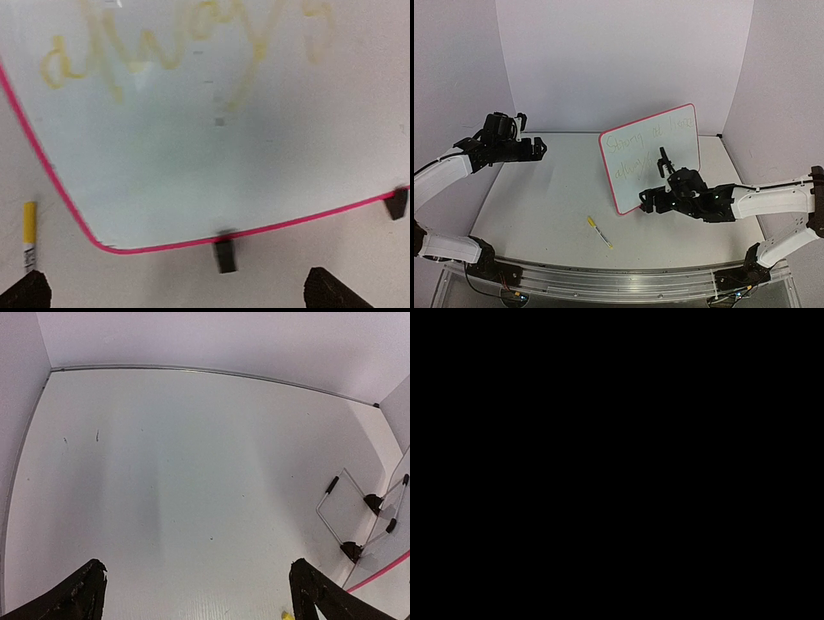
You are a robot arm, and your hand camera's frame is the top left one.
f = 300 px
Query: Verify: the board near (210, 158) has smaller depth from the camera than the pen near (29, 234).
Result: yes
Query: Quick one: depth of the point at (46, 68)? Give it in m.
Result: around 0.125 m
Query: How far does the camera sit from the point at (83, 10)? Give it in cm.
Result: around 11.2 cm
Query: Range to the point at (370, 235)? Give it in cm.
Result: around 22.8 cm
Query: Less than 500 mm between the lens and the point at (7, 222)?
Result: yes
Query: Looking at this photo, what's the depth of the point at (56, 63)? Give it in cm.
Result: around 12.5 cm
